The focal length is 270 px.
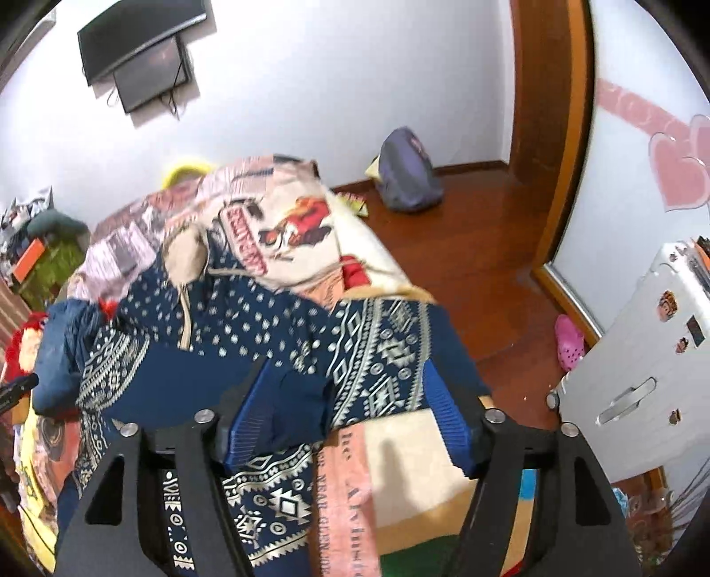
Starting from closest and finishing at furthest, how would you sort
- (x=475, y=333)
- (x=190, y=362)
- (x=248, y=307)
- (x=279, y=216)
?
(x=190, y=362)
(x=248, y=307)
(x=279, y=216)
(x=475, y=333)

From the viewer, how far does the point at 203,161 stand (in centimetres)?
121.0

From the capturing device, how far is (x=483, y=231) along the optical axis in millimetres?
1214

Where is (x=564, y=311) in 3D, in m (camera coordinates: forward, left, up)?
(0.806, -0.840, -0.064)

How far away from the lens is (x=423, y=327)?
0.323 metres

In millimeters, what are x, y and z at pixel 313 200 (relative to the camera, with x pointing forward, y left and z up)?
(598, 76, 215)

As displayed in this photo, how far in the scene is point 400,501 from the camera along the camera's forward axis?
0.611ft

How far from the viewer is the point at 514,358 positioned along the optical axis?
77.0cm

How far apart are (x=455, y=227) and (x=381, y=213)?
0.402 metres

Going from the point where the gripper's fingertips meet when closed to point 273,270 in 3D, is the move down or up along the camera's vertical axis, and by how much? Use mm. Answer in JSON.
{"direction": "up", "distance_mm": 78}

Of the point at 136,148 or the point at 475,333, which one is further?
the point at 136,148

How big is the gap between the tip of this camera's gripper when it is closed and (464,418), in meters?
0.067

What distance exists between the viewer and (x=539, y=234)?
115.0 cm

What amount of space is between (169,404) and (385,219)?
1294mm

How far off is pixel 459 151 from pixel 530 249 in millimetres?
881

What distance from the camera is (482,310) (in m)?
0.922

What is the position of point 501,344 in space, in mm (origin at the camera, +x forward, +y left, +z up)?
(816, -530, -169)

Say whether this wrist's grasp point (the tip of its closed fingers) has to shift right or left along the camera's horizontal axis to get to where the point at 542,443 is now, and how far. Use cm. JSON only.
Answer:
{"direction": "right", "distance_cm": 6.0}

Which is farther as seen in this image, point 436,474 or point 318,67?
point 318,67

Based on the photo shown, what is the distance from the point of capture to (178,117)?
38.85 inches

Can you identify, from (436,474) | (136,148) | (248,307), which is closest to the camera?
(436,474)

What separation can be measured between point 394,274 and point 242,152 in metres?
1.244

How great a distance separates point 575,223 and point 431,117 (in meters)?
1.094

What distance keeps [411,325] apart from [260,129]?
1.362m

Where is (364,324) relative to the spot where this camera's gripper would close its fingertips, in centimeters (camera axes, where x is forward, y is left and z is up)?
(18.6, -1.9, 0.2)

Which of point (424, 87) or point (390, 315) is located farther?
point (424, 87)

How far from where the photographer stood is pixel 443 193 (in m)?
1.379
